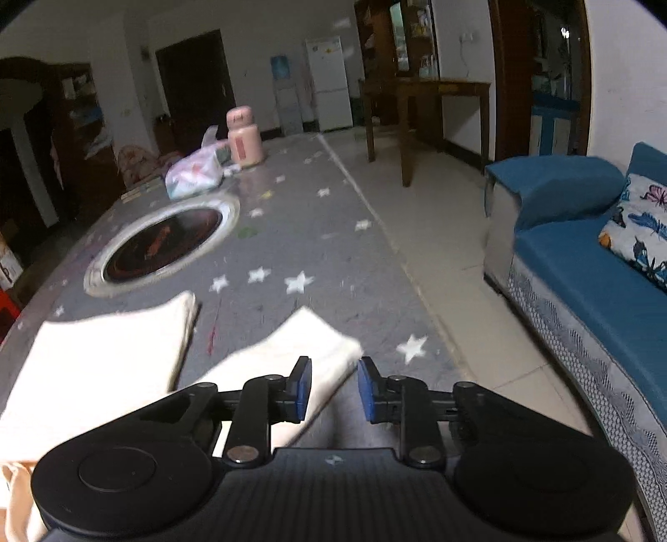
Question: the depth at the point at (417, 222) in inches?
Answer: 67.5

Question: the point at (165, 249) vs the point at (296, 442), which is further away
Answer: point at (165, 249)

Question: How far back from the lens is the point at (179, 355) in inches?
Answer: 9.6

Question: Which is further off, the point at (301, 37) or the point at (165, 381)?
Answer: point at (301, 37)

Question: The point at (187, 76) is how far from the camera in inches?
Answer: 134.3

